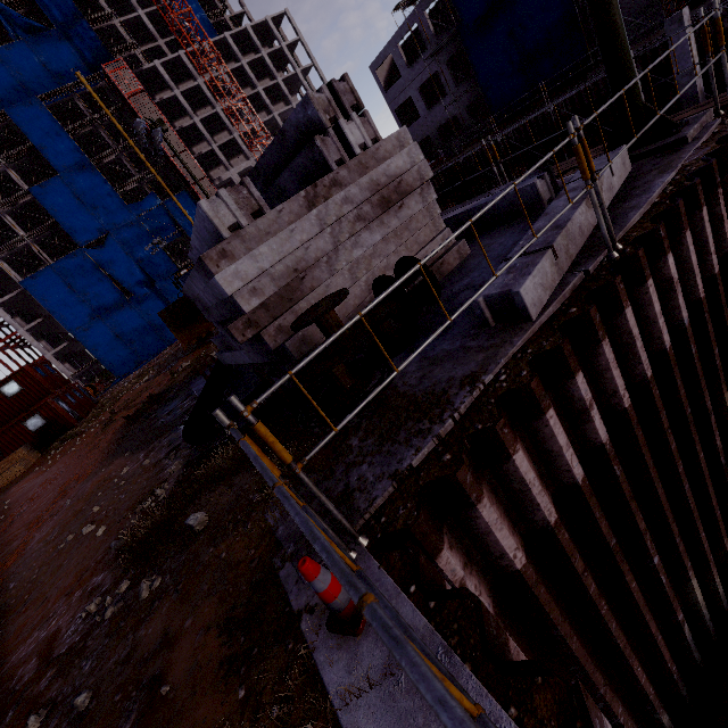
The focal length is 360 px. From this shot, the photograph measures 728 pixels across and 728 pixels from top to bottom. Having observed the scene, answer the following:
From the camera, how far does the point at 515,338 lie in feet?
11.8

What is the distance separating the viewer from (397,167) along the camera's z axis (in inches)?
230

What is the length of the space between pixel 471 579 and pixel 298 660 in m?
1.39

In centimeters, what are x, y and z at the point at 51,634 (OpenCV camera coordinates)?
(-345, 299, 402)

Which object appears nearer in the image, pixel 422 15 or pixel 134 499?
pixel 134 499

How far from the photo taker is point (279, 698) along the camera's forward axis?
2.04 metres

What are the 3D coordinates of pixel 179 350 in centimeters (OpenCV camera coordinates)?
(-1537, -109, 3027)

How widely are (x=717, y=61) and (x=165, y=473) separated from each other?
97.1ft

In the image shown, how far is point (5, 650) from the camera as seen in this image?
444 centimetres

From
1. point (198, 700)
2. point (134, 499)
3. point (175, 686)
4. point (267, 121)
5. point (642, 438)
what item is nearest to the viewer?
point (198, 700)

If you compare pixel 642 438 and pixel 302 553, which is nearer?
pixel 302 553

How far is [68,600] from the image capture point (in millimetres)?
4488

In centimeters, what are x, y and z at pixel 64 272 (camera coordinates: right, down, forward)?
(-3832, -1171, 4653)

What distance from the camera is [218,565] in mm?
3254

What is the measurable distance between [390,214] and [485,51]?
3232 centimetres

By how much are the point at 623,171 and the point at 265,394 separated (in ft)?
20.5

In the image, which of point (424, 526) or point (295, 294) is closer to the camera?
point (424, 526)

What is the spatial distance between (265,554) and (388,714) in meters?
1.74

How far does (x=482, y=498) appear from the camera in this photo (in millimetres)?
2777

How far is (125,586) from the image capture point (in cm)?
392

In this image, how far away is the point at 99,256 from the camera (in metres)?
48.0

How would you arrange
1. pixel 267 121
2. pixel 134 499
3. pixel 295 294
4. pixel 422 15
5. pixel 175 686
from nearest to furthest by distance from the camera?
pixel 175 686 → pixel 295 294 → pixel 134 499 → pixel 422 15 → pixel 267 121

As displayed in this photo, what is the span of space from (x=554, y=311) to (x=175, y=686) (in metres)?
4.41
